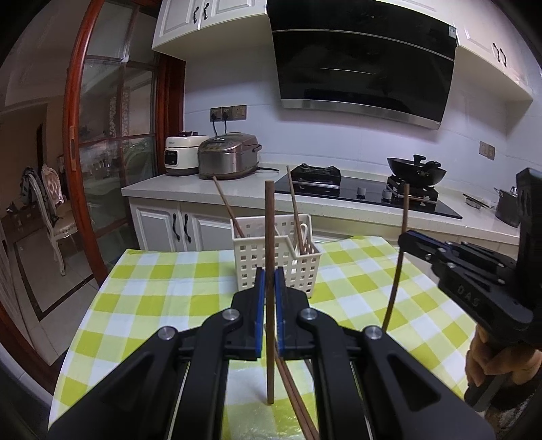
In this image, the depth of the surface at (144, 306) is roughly 0.335 metres.
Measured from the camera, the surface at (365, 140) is 1.032 metres away.
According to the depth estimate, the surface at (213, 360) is 0.052 metres from the camera.
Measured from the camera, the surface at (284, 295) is 0.092 metres away.
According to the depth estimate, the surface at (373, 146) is 1.029 metres from the camera.
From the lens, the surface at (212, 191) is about 0.767 metres away.
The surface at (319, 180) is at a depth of 0.845 metres.
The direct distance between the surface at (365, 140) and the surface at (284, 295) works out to 1.189 metres.
